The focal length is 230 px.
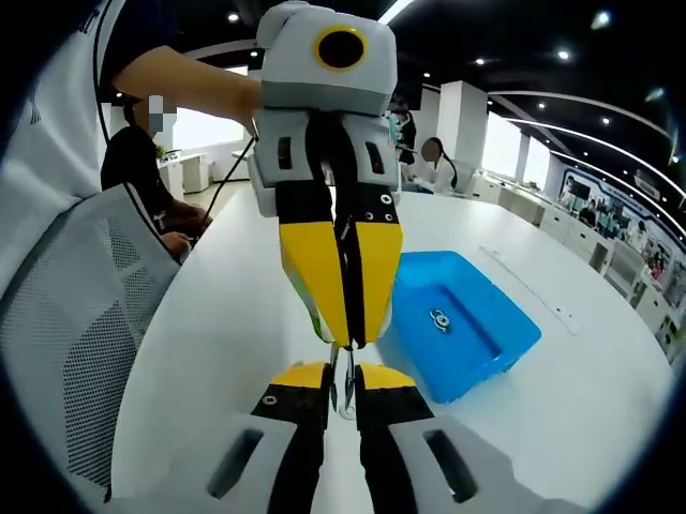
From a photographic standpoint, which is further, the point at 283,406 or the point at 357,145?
the point at 357,145

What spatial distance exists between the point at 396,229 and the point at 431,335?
0.369ft

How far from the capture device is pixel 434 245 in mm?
419

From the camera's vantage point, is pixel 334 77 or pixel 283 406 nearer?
pixel 283 406

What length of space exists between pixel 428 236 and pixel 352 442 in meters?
0.417

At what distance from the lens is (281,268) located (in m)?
0.306

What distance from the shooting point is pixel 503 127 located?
367.6 cm

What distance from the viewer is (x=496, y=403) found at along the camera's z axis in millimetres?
143

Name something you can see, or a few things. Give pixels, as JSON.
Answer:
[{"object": "mesh chair", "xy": [87, 322]}, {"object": "container", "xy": [503, 351]}]

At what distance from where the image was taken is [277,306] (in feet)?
0.791

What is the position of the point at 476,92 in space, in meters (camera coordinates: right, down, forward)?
(2.444, -3.142, 2.764)

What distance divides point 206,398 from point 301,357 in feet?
0.310

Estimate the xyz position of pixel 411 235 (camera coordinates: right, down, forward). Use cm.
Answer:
(13.8, -5.6, 45.1)

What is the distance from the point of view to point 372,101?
0.110 meters

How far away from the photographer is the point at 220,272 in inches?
11.11

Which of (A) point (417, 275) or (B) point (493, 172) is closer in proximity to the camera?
(A) point (417, 275)

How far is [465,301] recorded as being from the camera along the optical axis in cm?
25.7

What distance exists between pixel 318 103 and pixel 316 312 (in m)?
0.114
